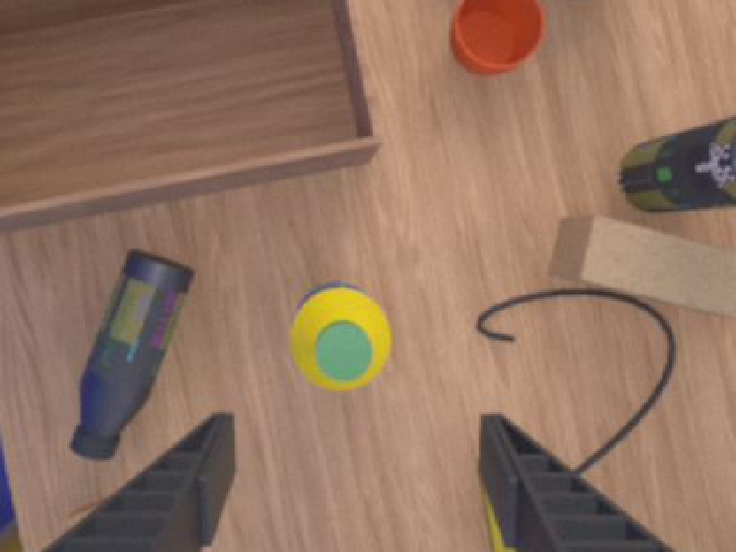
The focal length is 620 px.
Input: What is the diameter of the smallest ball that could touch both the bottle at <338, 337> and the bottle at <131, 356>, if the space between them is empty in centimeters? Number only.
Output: 7.4
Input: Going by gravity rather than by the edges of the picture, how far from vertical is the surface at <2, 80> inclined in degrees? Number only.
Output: 90
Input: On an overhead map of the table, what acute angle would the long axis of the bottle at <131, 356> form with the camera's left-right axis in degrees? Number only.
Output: 70
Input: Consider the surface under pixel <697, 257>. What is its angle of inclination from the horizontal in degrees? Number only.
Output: 0
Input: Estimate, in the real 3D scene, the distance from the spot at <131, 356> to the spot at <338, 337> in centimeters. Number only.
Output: 15.7
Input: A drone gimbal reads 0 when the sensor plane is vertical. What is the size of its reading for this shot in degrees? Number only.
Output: 84
